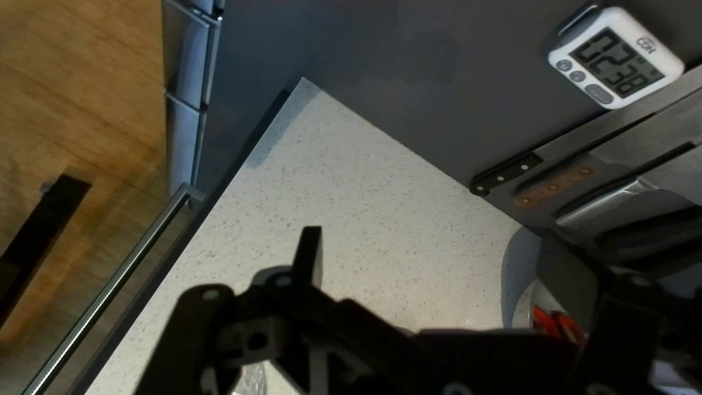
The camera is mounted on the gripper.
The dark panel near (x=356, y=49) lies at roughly 17.1 in from the camera.
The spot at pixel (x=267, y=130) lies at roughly 18.2 in from the camera.
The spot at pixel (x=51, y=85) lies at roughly 47.2 in from the camera.
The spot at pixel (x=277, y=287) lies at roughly 4.4 in from the camera.
